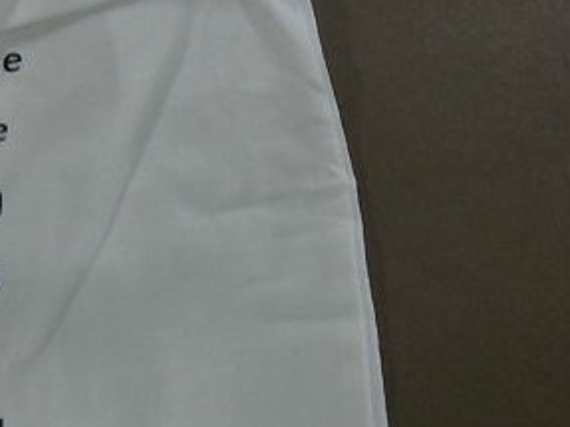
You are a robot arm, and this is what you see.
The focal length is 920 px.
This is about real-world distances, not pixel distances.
Input: What is the distance between the spot at pixel <44, 72> and the spot at pixel <465, 40>, measured point to point? Answer in a sentence.
Output: The real-world distance between the spot at pixel <44, 72> and the spot at pixel <465, 40> is approximately 0.125 metres.
Input: For this image, determine the depth of the spot at pixel <370, 34>. Answer in a sentence.
Output: The spot at pixel <370, 34> has a depth from the camera of 0.275 metres.
Input: How far off is the spot at pixel <358, 128> from whoever took this picture? Answer in a sentence.
Output: The z-distance from the camera to the spot at pixel <358, 128> is 0.267 metres.
Input: Tell me the distance from the viewpoint to the spot at pixel <44, 72>. Answer in a sentence.
Output: In camera coordinates, the spot at pixel <44, 72> has a depth of 0.289 metres.
